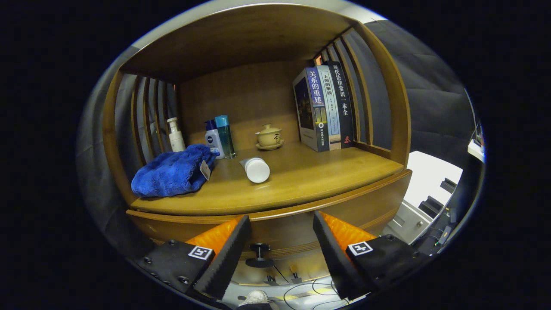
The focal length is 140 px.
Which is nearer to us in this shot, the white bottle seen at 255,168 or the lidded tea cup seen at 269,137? The white bottle, by the look of it.
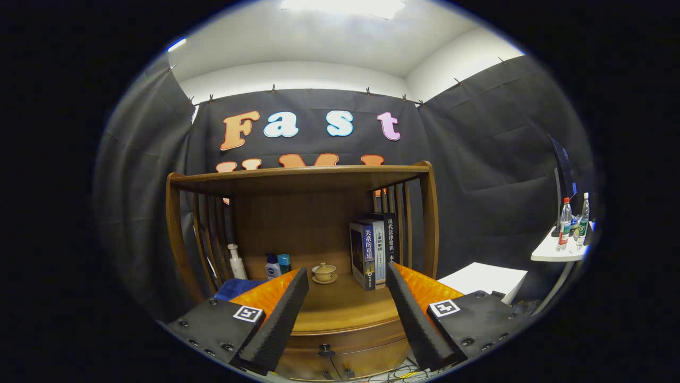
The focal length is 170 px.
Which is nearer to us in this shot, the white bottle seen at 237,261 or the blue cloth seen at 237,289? The blue cloth, by the look of it.
